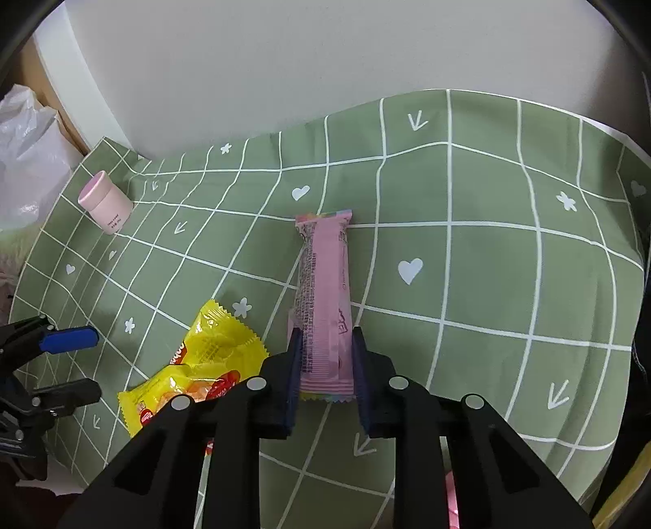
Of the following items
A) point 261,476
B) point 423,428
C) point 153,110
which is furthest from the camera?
point 153,110

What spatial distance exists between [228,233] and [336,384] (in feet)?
0.44

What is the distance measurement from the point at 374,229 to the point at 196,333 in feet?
0.38

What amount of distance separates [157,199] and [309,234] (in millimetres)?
201

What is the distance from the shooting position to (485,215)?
0.321ft

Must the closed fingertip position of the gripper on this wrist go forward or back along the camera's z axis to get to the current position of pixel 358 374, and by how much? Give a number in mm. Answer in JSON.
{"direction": "back", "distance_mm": 40}

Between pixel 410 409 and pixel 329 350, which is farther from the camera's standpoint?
pixel 329 350

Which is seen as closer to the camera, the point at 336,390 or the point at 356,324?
the point at 336,390

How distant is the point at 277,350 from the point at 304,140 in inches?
6.13

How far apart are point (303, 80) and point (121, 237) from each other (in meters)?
0.24

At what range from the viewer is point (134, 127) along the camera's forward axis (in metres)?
0.22

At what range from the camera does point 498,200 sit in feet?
0.31

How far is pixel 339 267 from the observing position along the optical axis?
0.12 metres

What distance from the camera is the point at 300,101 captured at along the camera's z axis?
0.536ft

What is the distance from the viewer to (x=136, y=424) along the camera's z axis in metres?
0.11

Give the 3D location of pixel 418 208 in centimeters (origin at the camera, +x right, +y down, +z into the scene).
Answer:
(4.9, -3.5, 12.3)

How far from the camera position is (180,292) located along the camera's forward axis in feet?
0.52

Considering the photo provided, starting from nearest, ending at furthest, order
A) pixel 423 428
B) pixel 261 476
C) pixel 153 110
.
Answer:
pixel 423 428 → pixel 261 476 → pixel 153 110

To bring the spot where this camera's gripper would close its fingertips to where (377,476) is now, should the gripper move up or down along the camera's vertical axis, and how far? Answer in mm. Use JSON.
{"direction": "down", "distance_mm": 61}

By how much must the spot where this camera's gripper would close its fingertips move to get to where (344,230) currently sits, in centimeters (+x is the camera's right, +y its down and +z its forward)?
(1.0, -6.0, 0.9)

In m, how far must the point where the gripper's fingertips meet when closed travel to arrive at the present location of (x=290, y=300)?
0.03

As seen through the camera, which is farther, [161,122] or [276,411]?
[161,122]

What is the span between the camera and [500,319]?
8.9 cm

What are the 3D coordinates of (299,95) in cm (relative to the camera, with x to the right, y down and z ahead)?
(-2.0, -13.8, 15.8)

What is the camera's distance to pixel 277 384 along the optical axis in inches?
3.10

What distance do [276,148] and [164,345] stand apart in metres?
0.18

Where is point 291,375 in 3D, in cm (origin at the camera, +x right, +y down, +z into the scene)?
(-1.2, 3.6, 8.4)
